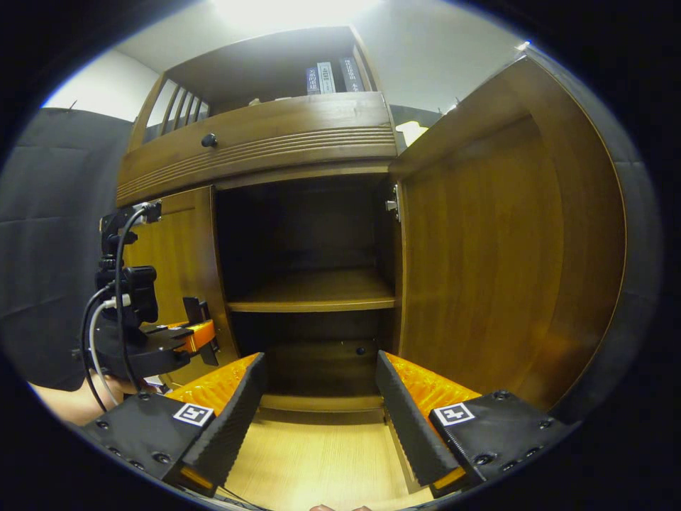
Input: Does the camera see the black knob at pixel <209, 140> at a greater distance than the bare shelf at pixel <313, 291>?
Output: no
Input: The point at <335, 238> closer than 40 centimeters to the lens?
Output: no
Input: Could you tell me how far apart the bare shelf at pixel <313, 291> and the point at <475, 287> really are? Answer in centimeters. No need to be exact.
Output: 33 centimeters
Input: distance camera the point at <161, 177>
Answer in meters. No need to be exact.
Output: 0.29 meters
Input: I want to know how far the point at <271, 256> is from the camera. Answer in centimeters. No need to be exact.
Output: 69 centimeters
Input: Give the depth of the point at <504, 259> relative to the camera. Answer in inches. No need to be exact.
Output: 4 inches
